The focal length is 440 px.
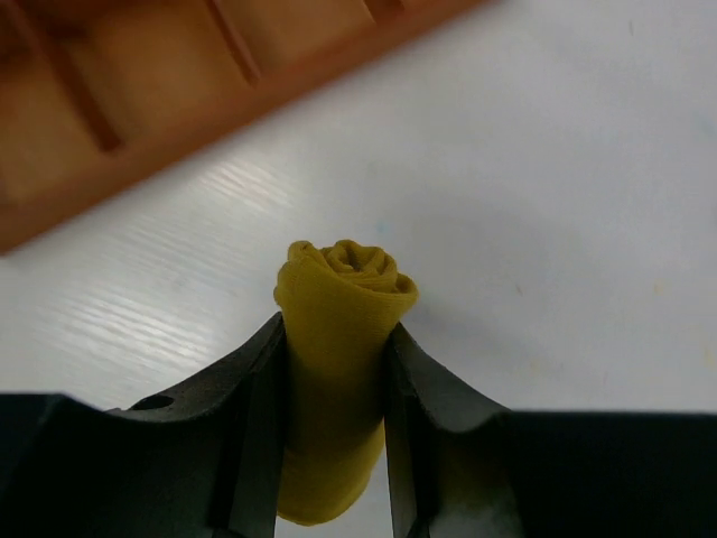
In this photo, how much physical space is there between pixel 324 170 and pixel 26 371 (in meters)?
0.21

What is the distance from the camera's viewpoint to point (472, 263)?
287 mm

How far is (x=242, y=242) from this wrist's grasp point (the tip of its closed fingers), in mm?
135

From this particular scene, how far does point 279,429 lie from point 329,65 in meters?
0.20

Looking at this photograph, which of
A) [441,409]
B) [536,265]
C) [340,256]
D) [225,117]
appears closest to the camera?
[441,409]

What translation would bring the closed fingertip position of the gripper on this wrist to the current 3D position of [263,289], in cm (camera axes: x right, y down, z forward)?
(-5.1, -0.7, 11.9)

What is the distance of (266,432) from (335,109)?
213mm

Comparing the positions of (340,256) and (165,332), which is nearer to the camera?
(340,256)

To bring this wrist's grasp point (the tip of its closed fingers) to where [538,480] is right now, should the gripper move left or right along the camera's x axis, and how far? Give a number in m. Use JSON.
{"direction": "right", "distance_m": 0.019}

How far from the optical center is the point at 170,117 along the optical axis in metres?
0.25

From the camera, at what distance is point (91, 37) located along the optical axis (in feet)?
0.78

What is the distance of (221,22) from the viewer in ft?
0.80

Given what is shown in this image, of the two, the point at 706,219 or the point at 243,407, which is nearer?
the point at 243,407

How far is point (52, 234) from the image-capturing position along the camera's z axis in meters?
0.25

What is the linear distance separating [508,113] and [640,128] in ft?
0.32

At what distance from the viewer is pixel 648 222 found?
0.30m

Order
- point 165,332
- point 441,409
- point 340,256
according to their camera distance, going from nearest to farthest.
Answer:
point 441,409 < point 340,256 < point 165,332

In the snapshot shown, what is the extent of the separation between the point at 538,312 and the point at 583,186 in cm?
9.0

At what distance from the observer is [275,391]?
0.11m

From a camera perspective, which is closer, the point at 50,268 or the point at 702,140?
the point at 50,268

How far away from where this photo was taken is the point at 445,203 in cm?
28.1

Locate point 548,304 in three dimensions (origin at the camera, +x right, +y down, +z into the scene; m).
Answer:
(0.131, 0.022, 0.298)

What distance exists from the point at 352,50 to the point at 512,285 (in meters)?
0.18

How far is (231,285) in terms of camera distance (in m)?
0.27

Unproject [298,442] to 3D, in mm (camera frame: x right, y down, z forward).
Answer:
(-17, 49, 126)

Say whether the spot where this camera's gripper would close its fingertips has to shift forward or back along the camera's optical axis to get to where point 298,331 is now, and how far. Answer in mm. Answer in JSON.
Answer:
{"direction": "back", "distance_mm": 32}

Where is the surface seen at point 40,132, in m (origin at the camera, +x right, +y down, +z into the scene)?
(-0.174, -0.077, 0.239)
